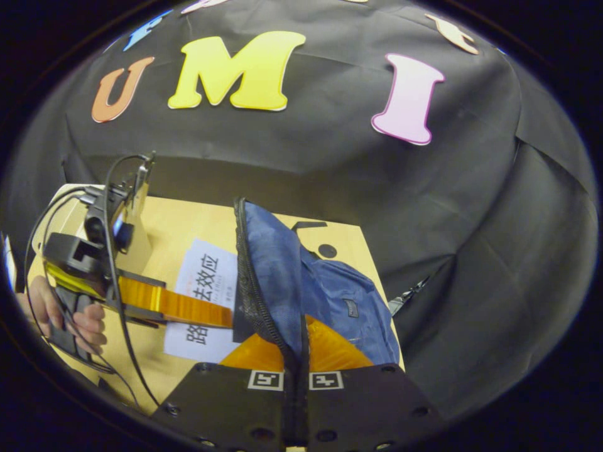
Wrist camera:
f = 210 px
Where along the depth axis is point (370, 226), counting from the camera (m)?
0.709 m.
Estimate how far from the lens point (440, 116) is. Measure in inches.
15.2 in.
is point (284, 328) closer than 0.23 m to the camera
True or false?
True.
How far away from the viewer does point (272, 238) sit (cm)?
14.6 cm.
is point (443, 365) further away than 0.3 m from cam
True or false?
True.
